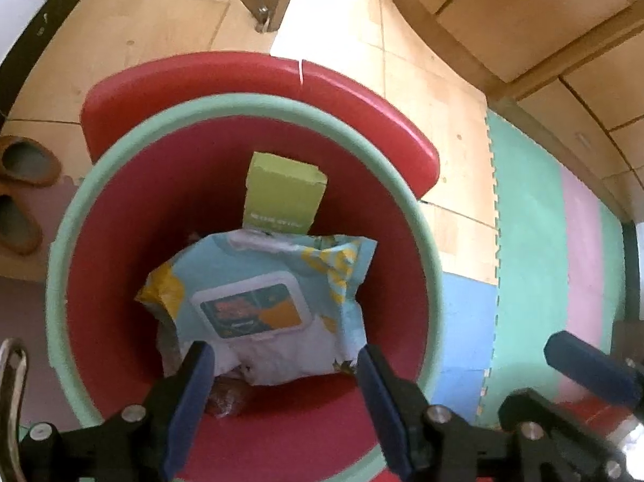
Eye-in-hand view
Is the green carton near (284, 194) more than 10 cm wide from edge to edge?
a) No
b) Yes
a
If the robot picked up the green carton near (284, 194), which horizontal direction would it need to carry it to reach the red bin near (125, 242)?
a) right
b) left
b
